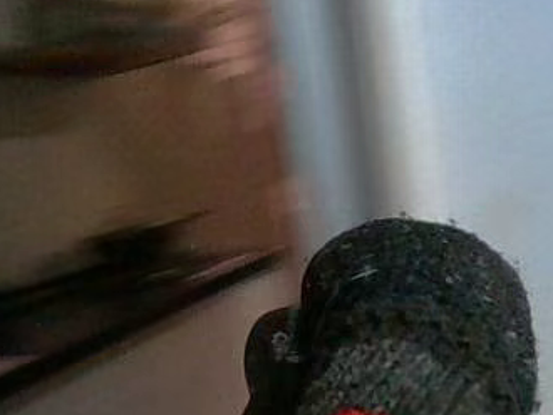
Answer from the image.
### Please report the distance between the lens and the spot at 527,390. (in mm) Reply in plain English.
Somewhere near 65 mm.

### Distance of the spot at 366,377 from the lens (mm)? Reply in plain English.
Close to 57 mm.

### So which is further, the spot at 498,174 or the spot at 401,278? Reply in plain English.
That's the spot at 498,174.

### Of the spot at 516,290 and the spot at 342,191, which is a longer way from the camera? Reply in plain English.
The spot at 342,191 lies farther out.

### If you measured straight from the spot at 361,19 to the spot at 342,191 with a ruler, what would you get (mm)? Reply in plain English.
Around 73 mm, point to point.

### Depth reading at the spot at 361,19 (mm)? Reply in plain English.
Depth: 298 mm.

